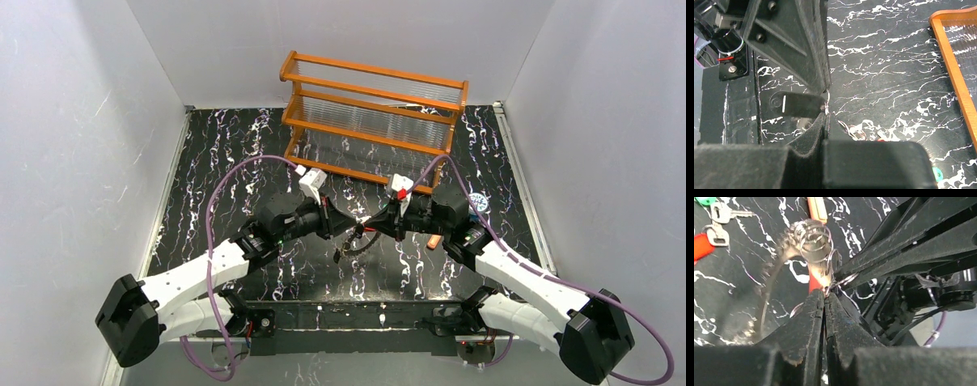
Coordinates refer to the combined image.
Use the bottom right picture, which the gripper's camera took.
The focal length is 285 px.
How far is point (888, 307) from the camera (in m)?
0.466
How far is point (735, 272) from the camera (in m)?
0.320
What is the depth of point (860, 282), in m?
0.164
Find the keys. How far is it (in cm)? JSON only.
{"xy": [718, 237], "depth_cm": 31.6}
